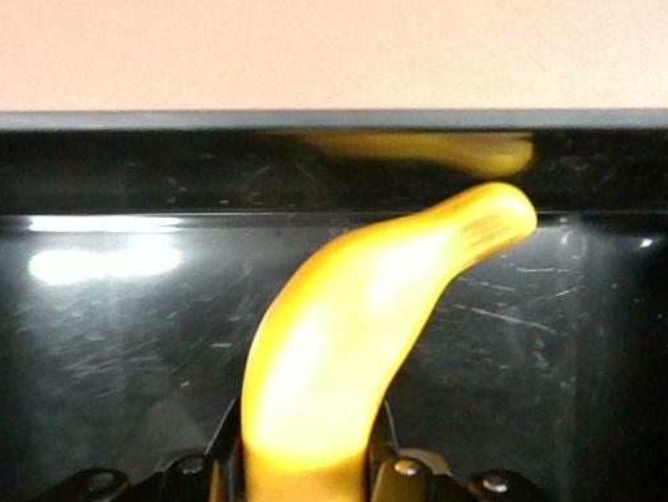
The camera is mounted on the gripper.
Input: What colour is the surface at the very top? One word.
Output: Pink
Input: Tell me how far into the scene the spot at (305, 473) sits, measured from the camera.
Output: 4.7 in
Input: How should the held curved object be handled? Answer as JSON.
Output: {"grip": "gentle but secure", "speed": "slow", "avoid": "hitting the dark wall"}
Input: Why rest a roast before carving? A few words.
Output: To help it keep its juices
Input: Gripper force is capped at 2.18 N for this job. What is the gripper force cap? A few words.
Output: 2.18 N
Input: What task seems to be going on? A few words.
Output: Gripping a banana-shaped object
